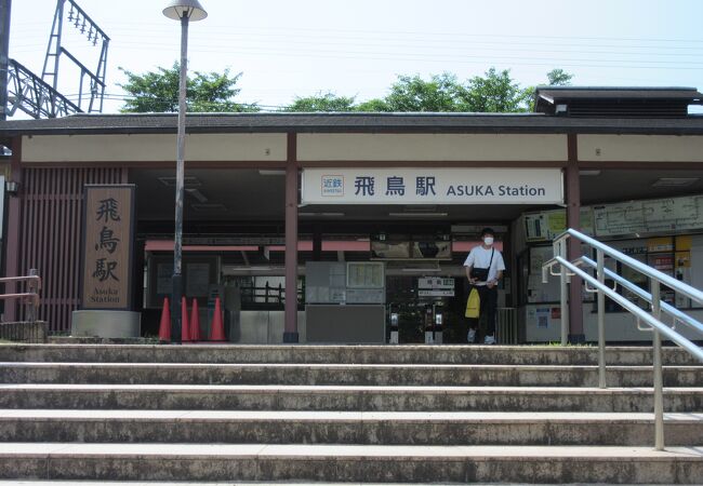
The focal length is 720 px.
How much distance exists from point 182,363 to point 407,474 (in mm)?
3080

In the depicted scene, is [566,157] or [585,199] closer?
[566,157]

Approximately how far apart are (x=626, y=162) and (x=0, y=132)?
997 centimetres

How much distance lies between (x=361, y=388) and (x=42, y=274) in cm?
730

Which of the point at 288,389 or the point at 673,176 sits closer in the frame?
the point at 288,389

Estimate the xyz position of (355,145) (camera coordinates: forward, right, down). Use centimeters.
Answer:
(1167, 6, -159)

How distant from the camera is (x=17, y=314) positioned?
1163 centimetres

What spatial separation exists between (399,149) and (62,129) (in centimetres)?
526

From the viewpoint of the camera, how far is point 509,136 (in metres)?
11.6

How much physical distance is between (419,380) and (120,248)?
5973 millimetres

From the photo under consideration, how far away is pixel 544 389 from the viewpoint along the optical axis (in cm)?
648

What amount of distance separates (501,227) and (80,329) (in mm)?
10194

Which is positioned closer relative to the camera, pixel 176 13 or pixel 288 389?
pixel 288 389

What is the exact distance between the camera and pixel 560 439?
5.73 meters

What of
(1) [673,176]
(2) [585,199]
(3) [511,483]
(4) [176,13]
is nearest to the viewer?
(3) [511,483]

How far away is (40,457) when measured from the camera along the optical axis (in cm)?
542

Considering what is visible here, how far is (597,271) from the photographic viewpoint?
6.80 metres

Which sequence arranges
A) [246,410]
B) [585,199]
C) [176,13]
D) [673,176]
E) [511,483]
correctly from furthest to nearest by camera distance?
[585,199] > [673,176] > [176,13] > [246,410] > [511,483]

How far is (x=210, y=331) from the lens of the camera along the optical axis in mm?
15453

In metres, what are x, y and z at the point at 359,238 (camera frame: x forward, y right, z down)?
(17.69, 0.20, -0.12)

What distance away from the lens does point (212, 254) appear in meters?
17.6

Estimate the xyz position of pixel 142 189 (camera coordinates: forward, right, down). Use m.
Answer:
(14.54, -4.23, -1.08)

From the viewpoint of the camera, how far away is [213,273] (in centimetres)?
1720
